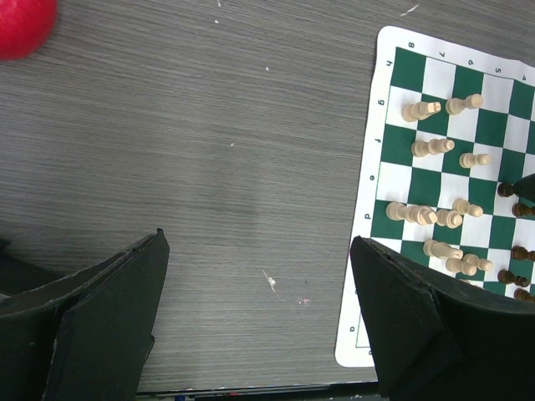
Prompt: What is the depth gap between the gripper fingertips and the dark brown pawn at pixel (506, 276), along the approach direction only?
Response: 8.5 centimetres

Prompt: Going 10 centimetres along the direction the fingers point: short of the board at pixel (420, 67) still?
Response: Yes

Prompt: my fingertips and the red fruit at pixel (27, 20), less than 40 centimetres apart?
Response: Yes

Prompt: Which way to the dark brown pawn at pixel (506, 276) from the tool tip, left or right?
Response: Right

Prompt: With respect to the gripper, is the board at pixel (420, 67) located on the left or on the right?
Response: Right

